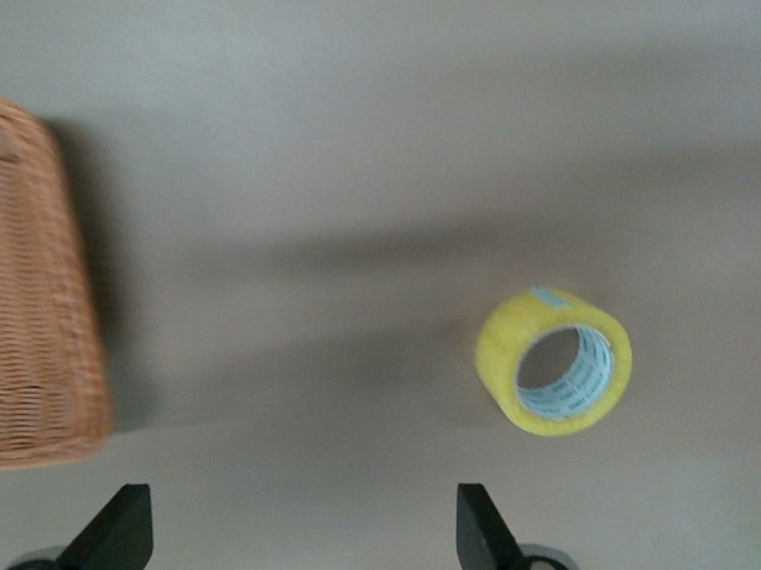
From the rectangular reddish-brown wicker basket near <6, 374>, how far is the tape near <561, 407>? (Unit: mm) 444
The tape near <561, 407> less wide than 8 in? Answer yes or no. Yes
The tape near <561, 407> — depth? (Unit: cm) 42.2
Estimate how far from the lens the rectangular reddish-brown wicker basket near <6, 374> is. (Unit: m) 0.401
